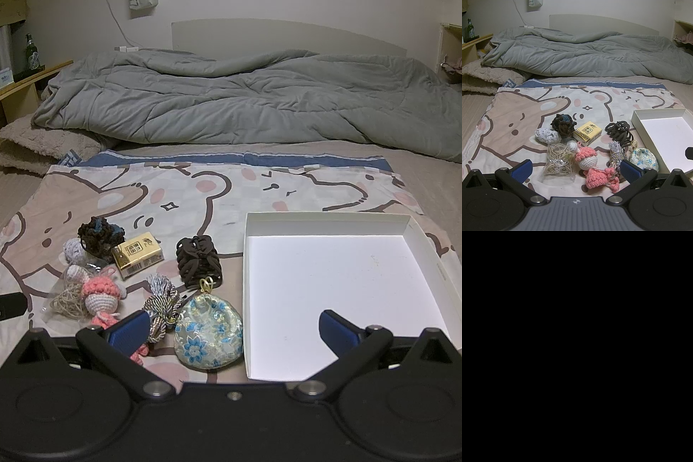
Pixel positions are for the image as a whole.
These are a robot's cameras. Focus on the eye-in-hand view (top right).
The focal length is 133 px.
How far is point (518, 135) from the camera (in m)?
0.401
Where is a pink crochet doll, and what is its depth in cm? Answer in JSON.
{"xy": [589, 160], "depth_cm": 28.9}
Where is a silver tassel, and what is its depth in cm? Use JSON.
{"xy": [616, 154], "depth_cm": 32.1}
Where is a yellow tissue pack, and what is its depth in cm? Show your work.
Location: (588, 132)
Edges: (577, 140), (597, 125)
Span in the image = √((597 - 577)² + (140 - 125)²) = 25 px
True span ≈ 7.5 cm
Distance = focal length × true span / span in the image = 133 × 7.5 / 25 = 39.9 cm
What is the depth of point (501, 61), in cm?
55.5
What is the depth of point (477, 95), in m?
0.575
